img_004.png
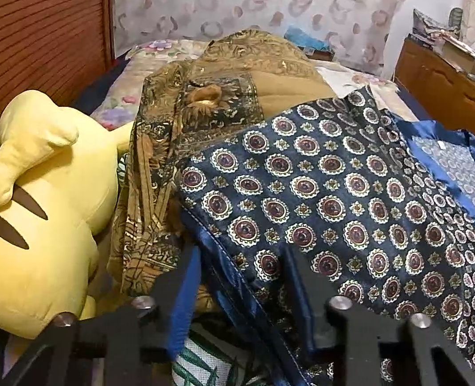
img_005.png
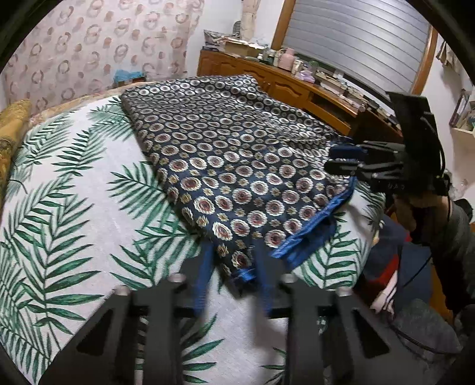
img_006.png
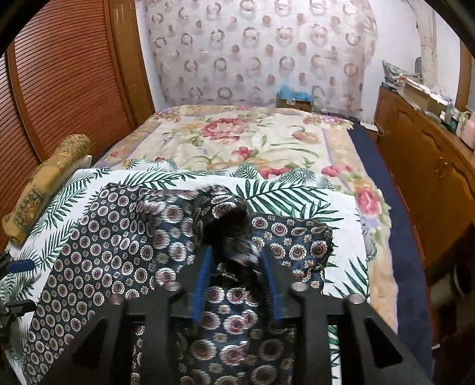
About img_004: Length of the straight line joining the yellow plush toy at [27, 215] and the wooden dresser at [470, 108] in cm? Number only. 197.2
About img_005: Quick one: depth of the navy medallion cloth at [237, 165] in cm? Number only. 17.4
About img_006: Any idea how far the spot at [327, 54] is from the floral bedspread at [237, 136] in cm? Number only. 126.4
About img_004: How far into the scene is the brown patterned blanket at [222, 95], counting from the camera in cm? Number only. 19.6
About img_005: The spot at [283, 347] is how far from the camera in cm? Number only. 8.9
